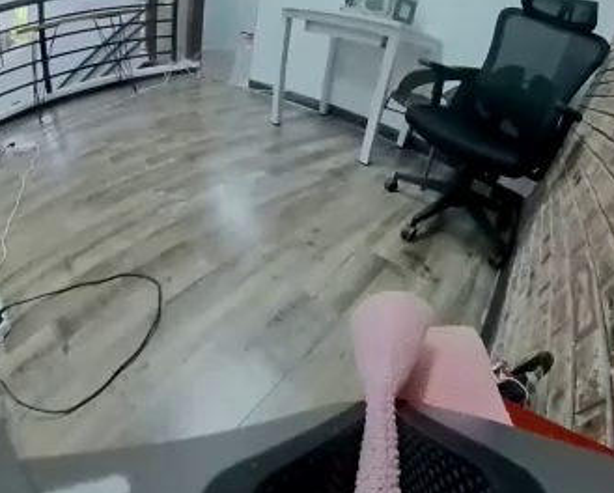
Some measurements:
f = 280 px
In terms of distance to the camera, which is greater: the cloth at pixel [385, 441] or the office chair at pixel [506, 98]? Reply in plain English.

Probably the office chair.

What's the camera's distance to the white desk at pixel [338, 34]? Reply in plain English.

About 139.4 centimetres from the camera.

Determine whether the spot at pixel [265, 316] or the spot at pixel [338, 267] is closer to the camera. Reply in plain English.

That would be the spot at pixel [265, 316].

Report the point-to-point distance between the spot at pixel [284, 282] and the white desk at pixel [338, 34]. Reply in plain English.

Straight line: 140.8 centimetres.

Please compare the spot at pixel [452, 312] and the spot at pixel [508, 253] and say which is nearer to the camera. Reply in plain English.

the spot at pixel [452, 312]

